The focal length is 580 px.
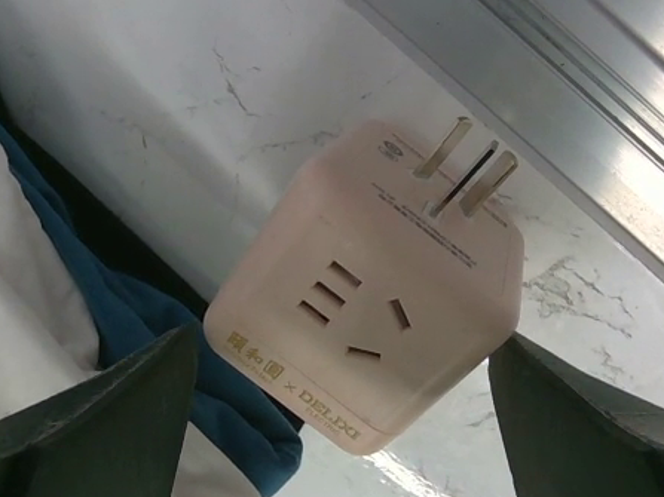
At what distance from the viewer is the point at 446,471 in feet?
0.687

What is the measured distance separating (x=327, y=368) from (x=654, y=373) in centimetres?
10.7

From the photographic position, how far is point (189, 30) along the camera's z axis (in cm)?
17.4

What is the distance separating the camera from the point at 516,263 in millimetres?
134

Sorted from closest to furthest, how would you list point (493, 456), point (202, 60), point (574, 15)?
point (574, 15)
point (202, 60)
point (493, 456)

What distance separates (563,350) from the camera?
0.577 ft

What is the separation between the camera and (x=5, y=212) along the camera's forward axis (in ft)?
0.515

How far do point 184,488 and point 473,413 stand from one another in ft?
0.318

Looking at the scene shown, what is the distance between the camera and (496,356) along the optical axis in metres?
0.141

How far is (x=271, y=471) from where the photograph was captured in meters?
0.171

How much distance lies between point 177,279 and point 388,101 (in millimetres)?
100

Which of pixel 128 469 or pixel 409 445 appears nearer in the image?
pixel 128 469

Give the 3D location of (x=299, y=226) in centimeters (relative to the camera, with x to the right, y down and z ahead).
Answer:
(-0.6, -0.4, 11.6)

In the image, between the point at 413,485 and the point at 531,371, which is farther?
the point at 413,485

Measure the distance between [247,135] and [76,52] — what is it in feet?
0.207

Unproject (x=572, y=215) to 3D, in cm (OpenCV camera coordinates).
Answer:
(6.7, -0.9, 15.9)

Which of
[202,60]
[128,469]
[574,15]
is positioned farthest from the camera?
[202,60]

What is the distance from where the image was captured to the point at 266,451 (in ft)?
0.567

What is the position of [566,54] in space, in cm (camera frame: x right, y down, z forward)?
(6.3, -5.2, 15.4)

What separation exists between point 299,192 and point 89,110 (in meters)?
0.113

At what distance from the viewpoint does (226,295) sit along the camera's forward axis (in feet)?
0.423

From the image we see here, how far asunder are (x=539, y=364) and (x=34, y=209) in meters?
0.146

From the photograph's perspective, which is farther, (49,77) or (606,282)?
(49,77)
